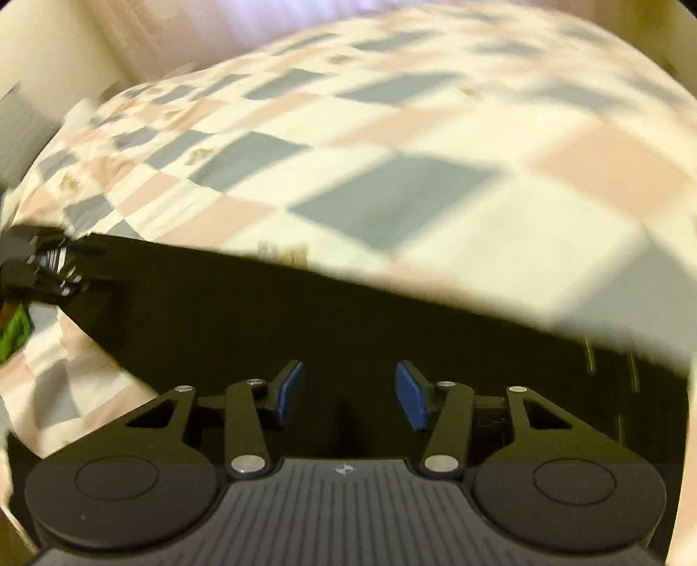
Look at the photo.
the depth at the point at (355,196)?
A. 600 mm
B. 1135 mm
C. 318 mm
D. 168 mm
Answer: C
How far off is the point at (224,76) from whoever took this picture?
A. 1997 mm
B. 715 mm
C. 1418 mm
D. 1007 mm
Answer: B
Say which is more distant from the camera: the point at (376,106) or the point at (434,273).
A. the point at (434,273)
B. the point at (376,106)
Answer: B
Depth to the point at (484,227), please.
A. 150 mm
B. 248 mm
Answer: B
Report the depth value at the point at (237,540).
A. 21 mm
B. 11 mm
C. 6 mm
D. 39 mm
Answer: D
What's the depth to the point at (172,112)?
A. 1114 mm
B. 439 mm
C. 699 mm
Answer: C
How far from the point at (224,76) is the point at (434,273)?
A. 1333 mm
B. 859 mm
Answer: B
